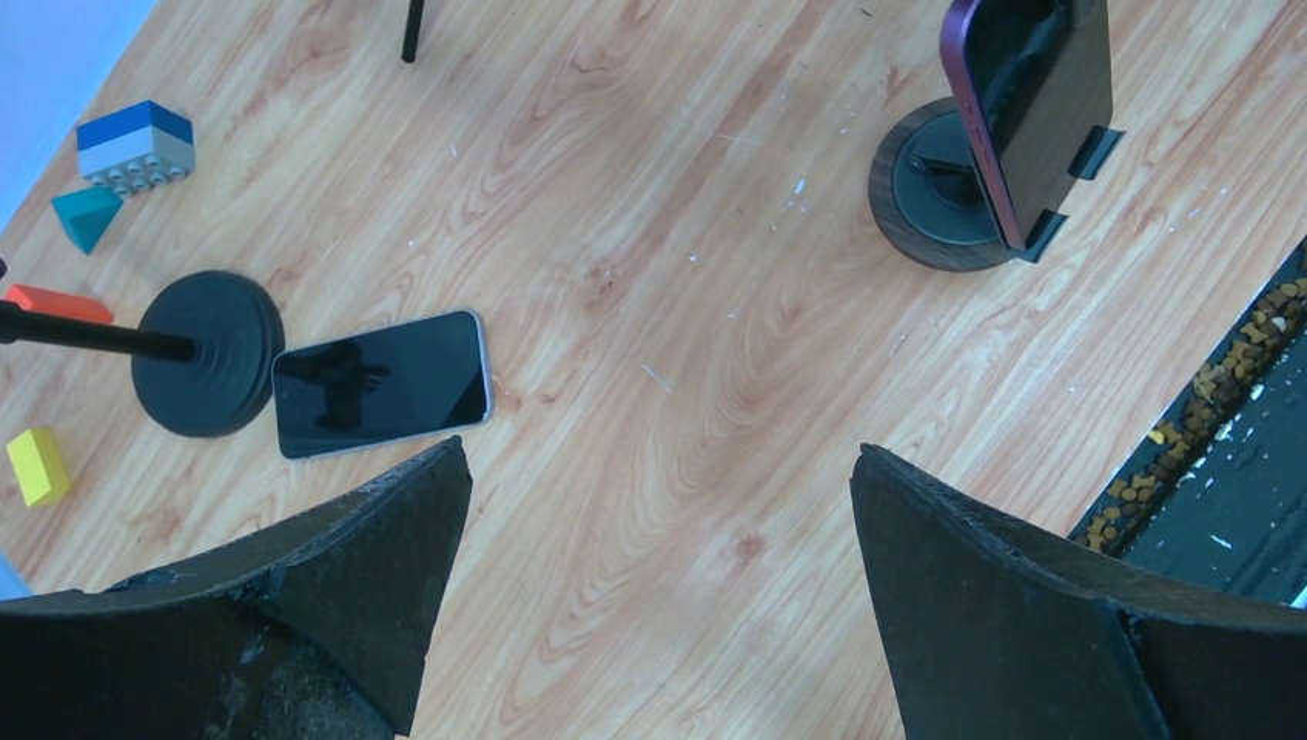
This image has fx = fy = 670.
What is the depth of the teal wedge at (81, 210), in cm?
46.7
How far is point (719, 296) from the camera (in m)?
0.372
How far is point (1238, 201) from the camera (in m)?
0.317
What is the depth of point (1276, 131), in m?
0.317
